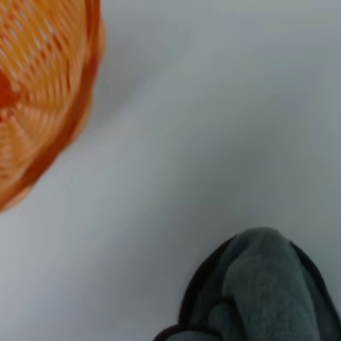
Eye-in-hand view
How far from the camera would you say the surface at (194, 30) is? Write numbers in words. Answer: thirty-five centimetres
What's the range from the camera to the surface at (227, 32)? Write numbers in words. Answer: thirty-four centimetres
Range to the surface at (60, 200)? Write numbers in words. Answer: thirty-four centimetres
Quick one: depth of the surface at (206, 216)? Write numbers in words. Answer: thirty-four centimetres
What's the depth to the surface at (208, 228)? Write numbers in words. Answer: thirty-four centimetres
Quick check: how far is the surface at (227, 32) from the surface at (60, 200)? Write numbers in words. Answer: fourteen centimetres
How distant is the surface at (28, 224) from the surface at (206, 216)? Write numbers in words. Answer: eleven centimetres
